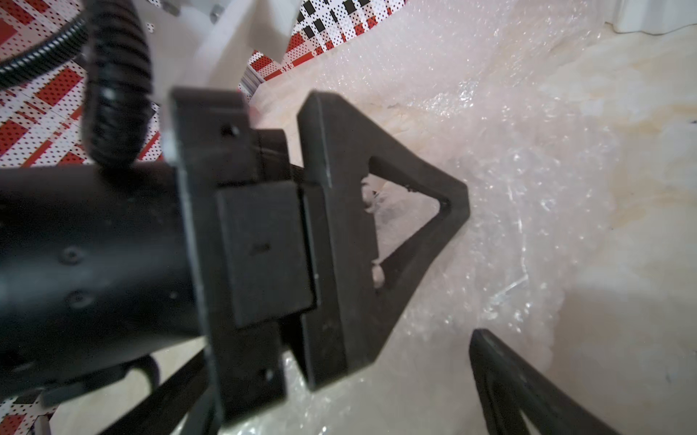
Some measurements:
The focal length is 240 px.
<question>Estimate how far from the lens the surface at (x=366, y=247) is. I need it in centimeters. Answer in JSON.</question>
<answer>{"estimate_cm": 7.2}</answer>
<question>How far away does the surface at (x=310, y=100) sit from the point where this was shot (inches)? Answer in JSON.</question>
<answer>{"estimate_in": 2.7}</answer>
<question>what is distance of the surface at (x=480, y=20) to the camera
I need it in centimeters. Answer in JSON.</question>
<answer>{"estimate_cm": 29.8}</answer>
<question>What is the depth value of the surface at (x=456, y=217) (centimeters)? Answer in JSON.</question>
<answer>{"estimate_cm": 11.1}</answer>
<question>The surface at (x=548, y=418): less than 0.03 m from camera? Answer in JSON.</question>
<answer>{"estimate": false}</answer>
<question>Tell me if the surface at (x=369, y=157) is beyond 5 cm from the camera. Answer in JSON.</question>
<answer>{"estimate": true}</answer>
